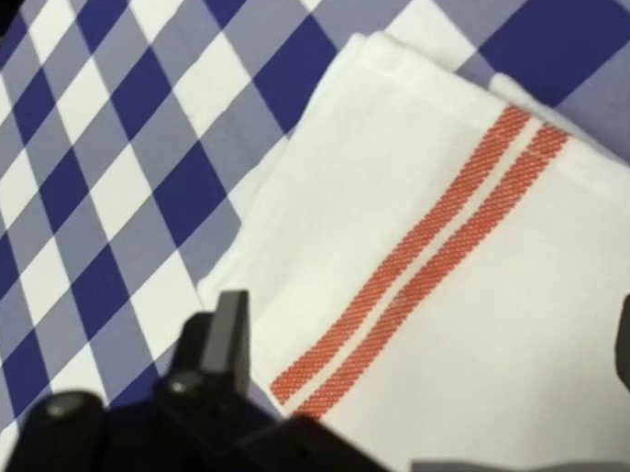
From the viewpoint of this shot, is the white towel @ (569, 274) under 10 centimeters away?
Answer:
No.
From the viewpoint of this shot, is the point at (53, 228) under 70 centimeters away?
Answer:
Yes.
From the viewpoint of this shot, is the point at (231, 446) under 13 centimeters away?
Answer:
Yes.
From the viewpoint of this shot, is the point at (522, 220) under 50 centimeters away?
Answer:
Yes.
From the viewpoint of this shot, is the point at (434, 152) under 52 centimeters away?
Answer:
Yes.
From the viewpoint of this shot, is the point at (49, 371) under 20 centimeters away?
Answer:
No.
